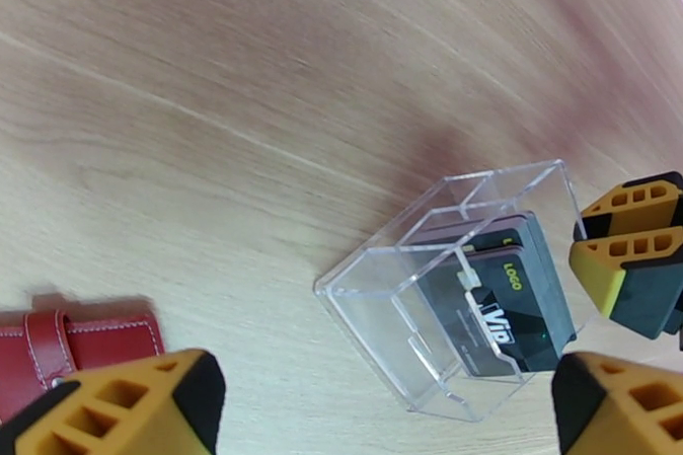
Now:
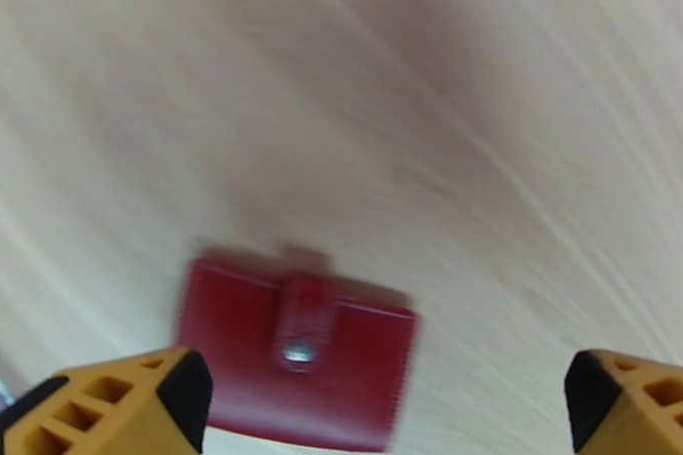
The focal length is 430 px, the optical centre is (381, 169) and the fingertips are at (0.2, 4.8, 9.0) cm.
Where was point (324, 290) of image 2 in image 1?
[56, 323]
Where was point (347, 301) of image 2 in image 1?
[83, 326]
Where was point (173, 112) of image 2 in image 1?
out of view
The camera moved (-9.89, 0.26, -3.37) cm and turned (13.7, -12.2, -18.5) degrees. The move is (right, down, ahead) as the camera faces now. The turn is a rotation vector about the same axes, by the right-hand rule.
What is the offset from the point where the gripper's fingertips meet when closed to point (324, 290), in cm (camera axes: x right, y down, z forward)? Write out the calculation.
Match in image 1: (56, 323)
Lens distortion: too large to triangulate
Estimated depth ≈ 16.5 cm
Right of the camera ≈ -2.2 cm
Down from the camera ≈ 4.8 cm
Offset = (right, down, depth) - fingertips = (-2.2, 4.8, 16.5) - (0.2, 4.8, 9.0) = (-2.4, 0.0, 7.5) cm
If I closed now, would that point be between the fingertips? no
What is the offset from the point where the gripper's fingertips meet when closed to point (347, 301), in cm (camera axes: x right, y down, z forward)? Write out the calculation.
Match in image 1: (83, 326)
Lens distortion: too large to triangulate
Estimated depth ≈ 17.5 cm
Right of the camera ≈ -1.4 cm
Down from the camera ≈ 5.6 cm
Offset = (right, down, depth) - fingertips = (-1.4, 5.6, 17.5) - (0.2, 4.8, 9.0) = (-1.6, 0.8, 8.5) cm
If I closed now, would that point be between the fingertips? no
